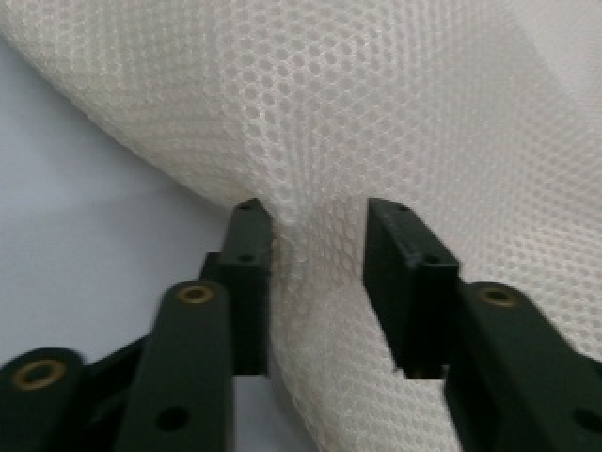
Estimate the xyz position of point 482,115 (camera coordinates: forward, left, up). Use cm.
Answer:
(16.6, -7.2, 4.4)

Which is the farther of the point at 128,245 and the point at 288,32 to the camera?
the point at 128,245

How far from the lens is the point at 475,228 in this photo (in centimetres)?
16.7

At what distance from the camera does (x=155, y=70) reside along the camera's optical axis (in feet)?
0.38

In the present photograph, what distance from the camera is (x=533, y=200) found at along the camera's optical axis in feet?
0.59

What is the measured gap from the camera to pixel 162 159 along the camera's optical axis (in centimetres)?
12.9

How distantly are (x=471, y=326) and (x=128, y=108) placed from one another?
11.1 centimetres

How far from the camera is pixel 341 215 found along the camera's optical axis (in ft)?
0.40

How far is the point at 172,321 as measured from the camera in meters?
0.06

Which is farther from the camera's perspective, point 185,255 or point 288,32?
point 185,255

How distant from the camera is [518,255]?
175 mm

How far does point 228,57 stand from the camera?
106mm

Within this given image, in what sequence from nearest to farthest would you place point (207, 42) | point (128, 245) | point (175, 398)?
point (175, 398), point (207, 42), point (128, 245)

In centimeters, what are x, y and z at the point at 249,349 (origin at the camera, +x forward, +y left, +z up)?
(8.0, 1.0, -2.4)

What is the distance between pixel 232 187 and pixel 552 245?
14.3 centimetres

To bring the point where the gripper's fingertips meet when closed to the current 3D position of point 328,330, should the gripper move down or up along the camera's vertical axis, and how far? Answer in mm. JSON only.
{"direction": "down", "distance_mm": 27}

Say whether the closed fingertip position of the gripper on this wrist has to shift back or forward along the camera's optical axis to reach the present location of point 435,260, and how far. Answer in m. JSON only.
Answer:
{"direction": "back", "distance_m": 0.032}

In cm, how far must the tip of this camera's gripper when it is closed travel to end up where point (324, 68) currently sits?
4.6

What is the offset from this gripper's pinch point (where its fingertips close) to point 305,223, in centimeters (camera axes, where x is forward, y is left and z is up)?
(0.2, 0.2, 0.3)

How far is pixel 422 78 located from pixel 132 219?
113 mm

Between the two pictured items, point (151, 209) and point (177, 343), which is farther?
point (151, 209)

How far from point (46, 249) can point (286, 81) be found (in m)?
0.10

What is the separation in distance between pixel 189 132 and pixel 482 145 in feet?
0.38

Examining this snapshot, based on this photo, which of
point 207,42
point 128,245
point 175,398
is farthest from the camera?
point 128,245

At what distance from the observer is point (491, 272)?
6.66 inches

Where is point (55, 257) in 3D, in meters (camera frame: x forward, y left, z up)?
(0.137, 0.086, -0.011)

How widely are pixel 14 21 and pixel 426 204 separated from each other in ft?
0.50
